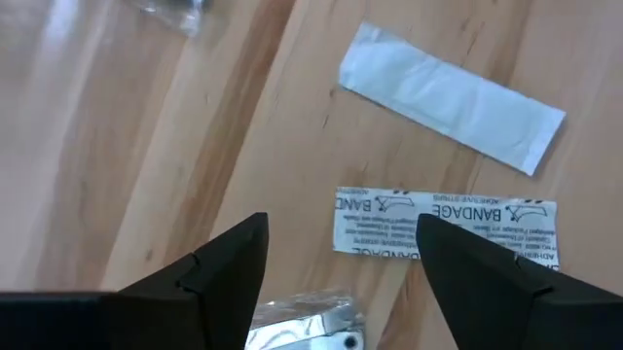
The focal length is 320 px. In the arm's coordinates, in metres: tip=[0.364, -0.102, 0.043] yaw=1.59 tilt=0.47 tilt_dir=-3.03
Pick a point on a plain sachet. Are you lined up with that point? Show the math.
Plain sachet: at (450, 99)
Where the gripper would land: (340, 229)
Error right in the image ≈ 0.047 m
Error up in the image ≈ 0.054 m
Image right, in the arm's axes = (cos(yaw), sin(yaw)) = (cos(1.59), sin(1.59)) = (-0.019, 1.000)
Image up, in the arm's axes = (-sin(yaw), cos(yaw)) = (-1.000, -0.019)
Move = error right × image right + error up × image up = 0.047 × (-0.019, 1.000) + 0.054 × (-1.000, -0.019) = (-0.055, 0.046) m
New position = tip + move = (0.364, -0.102) + (-0.055, 0.046) = (0.309, -0.056) m
Length of the move = √((-0.055)² + 0.046²) = 0.072 m
Lined up (within 0.02 m)? 0.072 ≥ 0.02, so no
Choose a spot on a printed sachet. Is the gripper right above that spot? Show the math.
Printed sachet: at (389, 224)
Where the gripper would land: (340, 229)
Error right in the image ≈ 0.021 m
Error up in the image ≈ 0.002 m
Image right, in the arm's axes = (cos(yaw), sin(yaw)) = (cos(1.59), sin(1.59)) = (-0.019, 1.000)
Image up, in the arm's axes = (-sin(yaw), cos(yaw)) = (-1.000, -0.019)
Move = error right × image right + error up × image up = 0.021 × (-0.019, 1.000) + 0.002 × (-1.000, -0.019) = (-0.002, 0.021) m
New position = tip + move = (0.364, -0.102) + (-0.002, 0.021) = (0.362, -0.081) m
Length of the move = √((-0.002)² + 0.021²) = 0.021 m
Lined up (within 0.02 m)? 0.021 ≥ 0.02, so no
